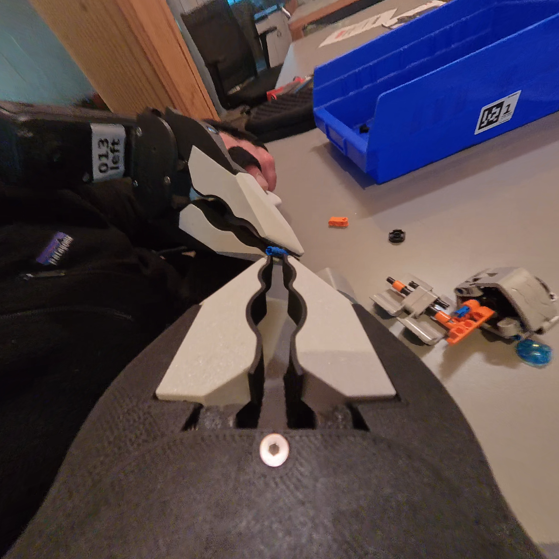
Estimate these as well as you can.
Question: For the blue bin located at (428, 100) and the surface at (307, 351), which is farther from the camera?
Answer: The blue bin located at (428, 100).

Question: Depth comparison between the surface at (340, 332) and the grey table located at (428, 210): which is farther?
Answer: The grey table located at (428, 210).

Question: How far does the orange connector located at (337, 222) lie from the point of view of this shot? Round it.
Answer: Approximately 0.29 metres.

